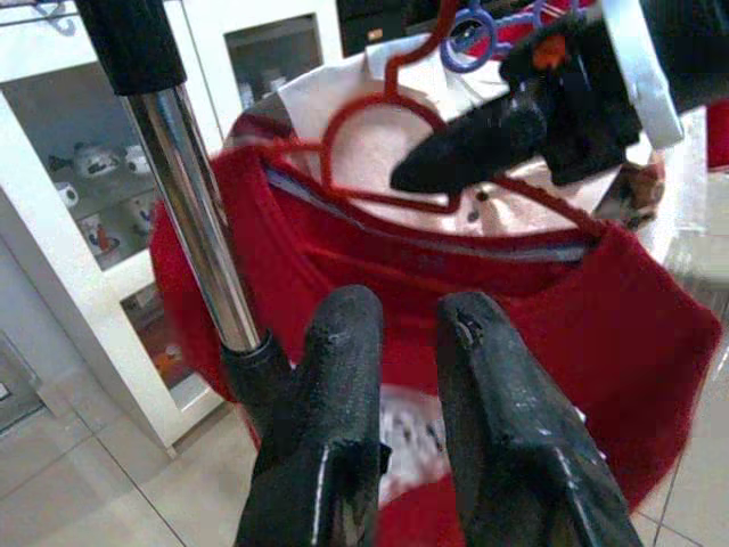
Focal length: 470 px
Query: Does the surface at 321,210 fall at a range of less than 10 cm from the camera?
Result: No.
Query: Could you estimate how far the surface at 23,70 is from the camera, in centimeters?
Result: 61.1 cm.
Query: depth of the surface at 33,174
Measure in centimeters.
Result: 65.6 cm.
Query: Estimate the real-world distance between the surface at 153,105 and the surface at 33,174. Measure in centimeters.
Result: 66.3 cm.
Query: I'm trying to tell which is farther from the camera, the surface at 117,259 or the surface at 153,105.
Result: The surface at 117,259.
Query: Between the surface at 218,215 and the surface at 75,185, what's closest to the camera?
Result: The surface at 218,215.
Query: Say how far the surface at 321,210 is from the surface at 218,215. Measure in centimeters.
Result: 11.8 cm.
